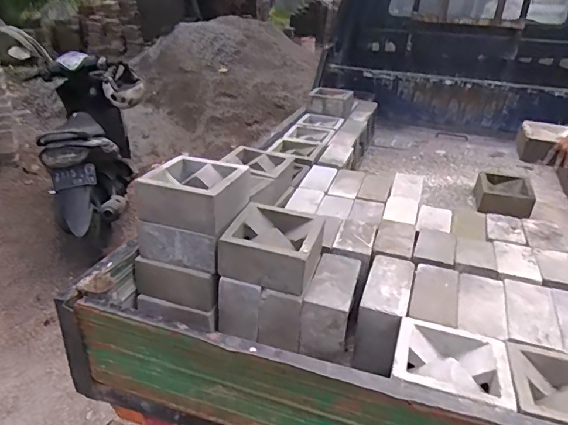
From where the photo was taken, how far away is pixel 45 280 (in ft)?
7.231

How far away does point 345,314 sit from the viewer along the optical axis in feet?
3.133

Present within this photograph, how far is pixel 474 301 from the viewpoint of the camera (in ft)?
3.168

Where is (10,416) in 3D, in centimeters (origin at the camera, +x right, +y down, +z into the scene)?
(-98.2, 73.5, 160.5)

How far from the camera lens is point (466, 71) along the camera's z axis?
2281 millimetres

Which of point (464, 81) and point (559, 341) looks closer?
point (559, 341)

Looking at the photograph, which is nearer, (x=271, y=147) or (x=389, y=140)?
(x=271, y=147)

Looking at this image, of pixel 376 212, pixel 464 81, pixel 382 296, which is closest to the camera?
pixel 382 296

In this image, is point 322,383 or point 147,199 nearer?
point 322,383

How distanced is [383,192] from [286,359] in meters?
0.843

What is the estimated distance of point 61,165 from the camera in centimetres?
207.5

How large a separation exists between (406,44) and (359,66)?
264 millimetres

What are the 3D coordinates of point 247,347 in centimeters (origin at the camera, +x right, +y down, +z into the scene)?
(-6.6, 24.6, 81.2)

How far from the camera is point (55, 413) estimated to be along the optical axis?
1630 millimetres

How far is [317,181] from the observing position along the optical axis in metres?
1.555

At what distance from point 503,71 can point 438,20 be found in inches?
16.44

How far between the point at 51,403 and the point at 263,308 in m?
1.152

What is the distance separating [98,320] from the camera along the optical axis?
86.5cm

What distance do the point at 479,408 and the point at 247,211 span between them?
635 mm

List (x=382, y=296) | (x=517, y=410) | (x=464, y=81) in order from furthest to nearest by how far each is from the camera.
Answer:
1. (x=464, y=81)
2. (x=382, y=296)
3. (x=517, y=410)

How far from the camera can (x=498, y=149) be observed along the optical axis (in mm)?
2296

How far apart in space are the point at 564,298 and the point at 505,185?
0.914m

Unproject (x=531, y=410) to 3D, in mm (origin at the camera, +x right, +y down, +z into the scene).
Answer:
(397, 317, 717)
